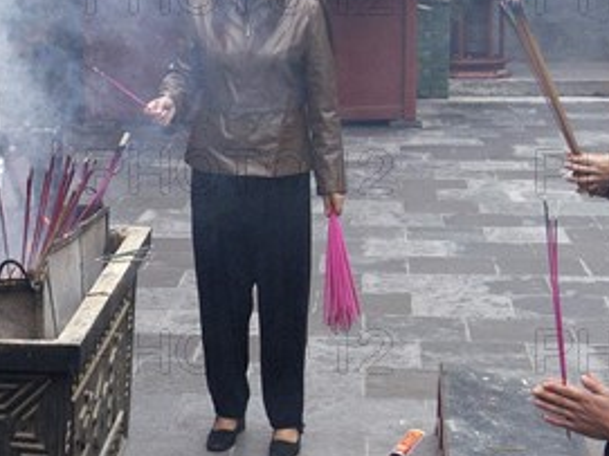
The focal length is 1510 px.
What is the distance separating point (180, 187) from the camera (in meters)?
10.8

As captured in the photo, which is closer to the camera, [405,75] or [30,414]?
[30,414]

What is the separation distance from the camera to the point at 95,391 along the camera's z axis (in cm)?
354

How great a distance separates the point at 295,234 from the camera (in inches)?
199

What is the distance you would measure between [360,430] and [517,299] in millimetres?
2243

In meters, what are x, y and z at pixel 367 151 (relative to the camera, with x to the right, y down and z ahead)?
(0.51, -0.62, 12.35)

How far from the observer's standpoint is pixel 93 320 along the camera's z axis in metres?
3.34

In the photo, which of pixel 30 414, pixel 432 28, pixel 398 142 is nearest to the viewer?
pixel 30 414

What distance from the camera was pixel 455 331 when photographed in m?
7.05

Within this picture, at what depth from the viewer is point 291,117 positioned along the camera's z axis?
495 cm

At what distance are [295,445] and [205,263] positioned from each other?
2.37ft

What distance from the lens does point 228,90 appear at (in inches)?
194

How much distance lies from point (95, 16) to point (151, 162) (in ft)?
5.16

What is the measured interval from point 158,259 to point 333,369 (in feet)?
7.58

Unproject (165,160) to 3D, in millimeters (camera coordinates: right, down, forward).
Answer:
(-1103, -533, 11996)

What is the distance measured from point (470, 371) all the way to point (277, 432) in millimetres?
751

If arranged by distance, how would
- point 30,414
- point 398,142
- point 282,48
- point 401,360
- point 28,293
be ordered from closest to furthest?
point 30,414 → point 28,293 → point 282,48 → point 401,360 → point 398,142

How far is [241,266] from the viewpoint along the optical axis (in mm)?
5108

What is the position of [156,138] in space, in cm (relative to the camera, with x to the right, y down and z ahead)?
(-128, -77, 1307)

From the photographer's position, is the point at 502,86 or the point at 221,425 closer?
the point at 221,425

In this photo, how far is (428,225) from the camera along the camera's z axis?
9.47 meters

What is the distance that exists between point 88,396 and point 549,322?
13.6 ft

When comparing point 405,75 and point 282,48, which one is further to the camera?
point 405,75
